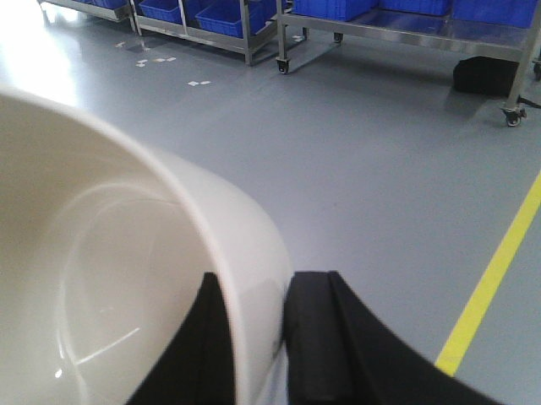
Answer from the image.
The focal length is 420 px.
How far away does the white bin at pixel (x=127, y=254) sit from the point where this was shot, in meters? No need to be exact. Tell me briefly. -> The camera is 0.2 metres from the white bin at pixel (x=127, y=254).
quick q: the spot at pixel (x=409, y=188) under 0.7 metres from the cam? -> No.
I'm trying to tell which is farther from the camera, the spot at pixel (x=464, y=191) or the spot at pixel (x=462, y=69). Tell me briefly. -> It would be the spot at pixel (x=462, y=69).
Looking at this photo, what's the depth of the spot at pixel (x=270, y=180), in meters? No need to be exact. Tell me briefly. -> Roughly 1.8 metres from the viewpoint.
